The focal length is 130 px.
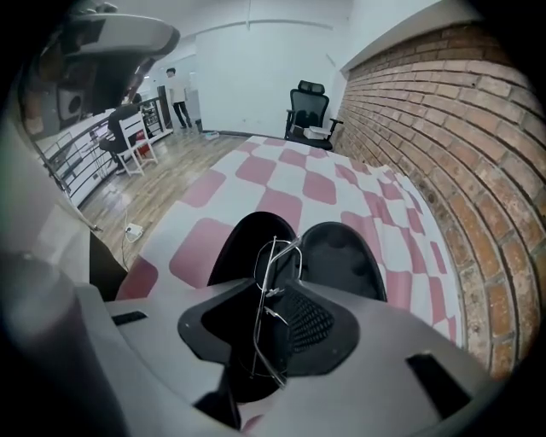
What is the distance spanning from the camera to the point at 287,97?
1.640m

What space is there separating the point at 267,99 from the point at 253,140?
7.277ft

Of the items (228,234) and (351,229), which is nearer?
(351,229)

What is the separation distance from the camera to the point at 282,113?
185.5cm

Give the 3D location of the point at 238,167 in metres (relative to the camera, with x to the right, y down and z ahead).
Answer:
(-0.071, -0.100, 0.247)

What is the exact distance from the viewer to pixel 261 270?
132mm

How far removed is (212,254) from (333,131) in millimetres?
2145

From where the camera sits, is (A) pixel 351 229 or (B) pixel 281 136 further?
(B) pixel 281 136

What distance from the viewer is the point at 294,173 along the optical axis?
25.6cm

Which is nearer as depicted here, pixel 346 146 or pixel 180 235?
pixel 180 235

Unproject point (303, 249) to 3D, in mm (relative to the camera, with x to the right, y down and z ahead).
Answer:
(32, 35, 134)

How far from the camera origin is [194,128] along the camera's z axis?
240.6cm

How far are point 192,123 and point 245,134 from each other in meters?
1.456

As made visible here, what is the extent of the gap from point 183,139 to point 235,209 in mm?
3127

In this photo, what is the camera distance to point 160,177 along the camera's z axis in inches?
52.71

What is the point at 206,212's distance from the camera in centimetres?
17.4

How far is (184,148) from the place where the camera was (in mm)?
1864

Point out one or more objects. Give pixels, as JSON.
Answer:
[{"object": "black glasses case", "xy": [339, 257]}]
